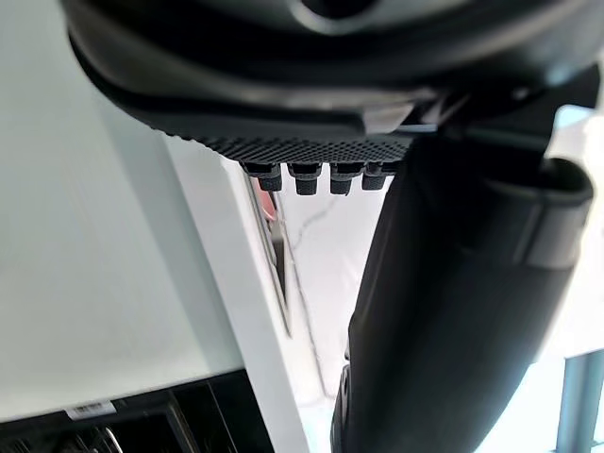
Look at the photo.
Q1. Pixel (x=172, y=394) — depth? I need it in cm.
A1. Close to 35.1 cm.

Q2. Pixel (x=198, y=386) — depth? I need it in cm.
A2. Close to 34.7 cm.

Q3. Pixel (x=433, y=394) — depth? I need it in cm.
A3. Close to 6.1 cm.

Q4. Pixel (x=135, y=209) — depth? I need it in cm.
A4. Close to 27.6 cm.

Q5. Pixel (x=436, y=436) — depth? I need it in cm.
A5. Close to 6.6 cm.

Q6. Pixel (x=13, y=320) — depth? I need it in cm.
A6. Close to 30.0 cm.

